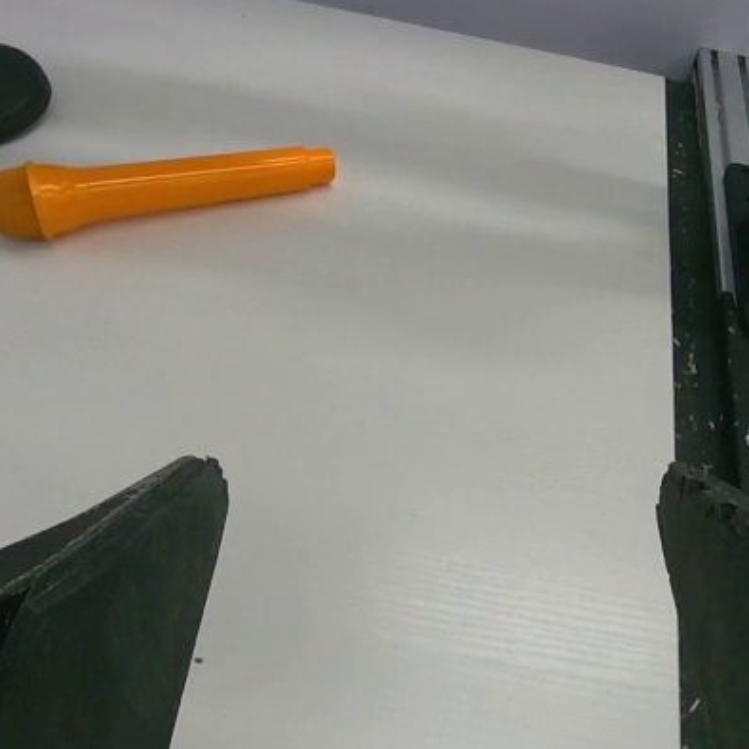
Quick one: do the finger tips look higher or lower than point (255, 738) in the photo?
The finger tips are higher in the photo.

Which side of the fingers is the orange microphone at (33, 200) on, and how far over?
Approximately 26.1 cm to the left.

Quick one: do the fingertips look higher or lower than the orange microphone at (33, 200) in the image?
In the image, the fingertips appear lower than the orange microphone at (33, 200).

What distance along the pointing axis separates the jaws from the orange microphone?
30.9 cm along the approach axis.

